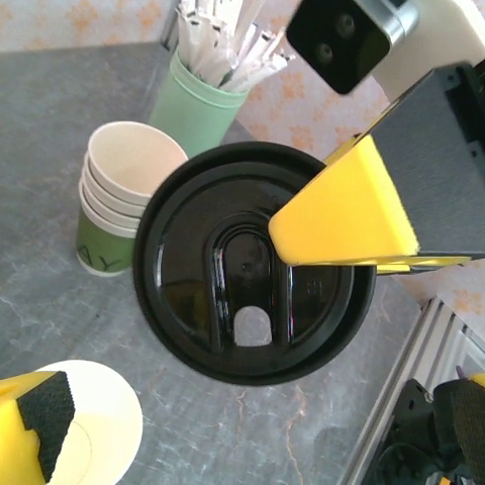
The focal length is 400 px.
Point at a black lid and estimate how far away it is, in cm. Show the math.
Pixel: (255, 263)
Edge pixels: (193, 157), (300, 376)
Span in the image = sqrt((300 - 193)^2 + (376 - 157)^2) = 244 px
Physical span ≈ 8.5 cm
Depth = focal length * physical span / span in the image = 400 * 8.5 / 244 = 13.9 cm
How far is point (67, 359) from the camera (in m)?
0.372
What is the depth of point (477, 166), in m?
0.118
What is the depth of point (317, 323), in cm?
13.6
